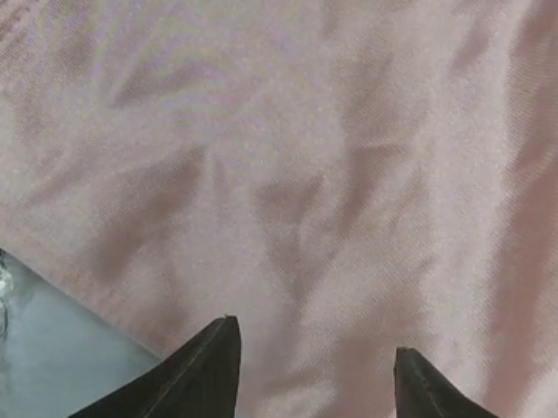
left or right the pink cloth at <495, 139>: right
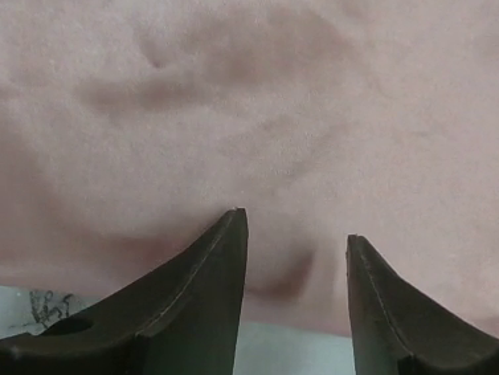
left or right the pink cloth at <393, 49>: right
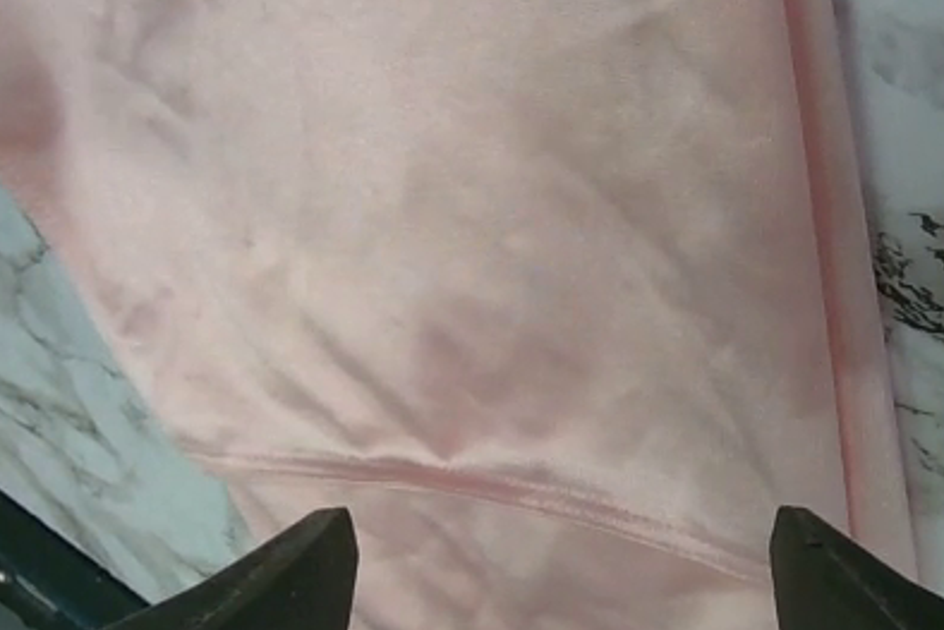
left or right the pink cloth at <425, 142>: left
